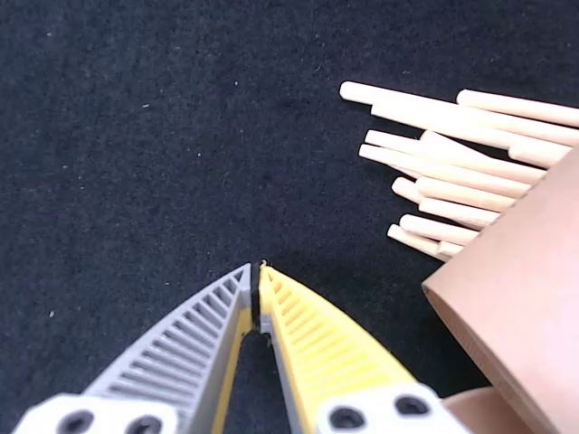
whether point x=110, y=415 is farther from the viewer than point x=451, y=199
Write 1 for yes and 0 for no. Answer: 0
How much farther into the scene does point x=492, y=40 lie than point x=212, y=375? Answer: 59 mm
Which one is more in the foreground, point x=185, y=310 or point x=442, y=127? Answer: point x=185, y=310
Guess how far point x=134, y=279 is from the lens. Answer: 131 mm
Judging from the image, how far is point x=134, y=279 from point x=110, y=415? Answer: 67 mm
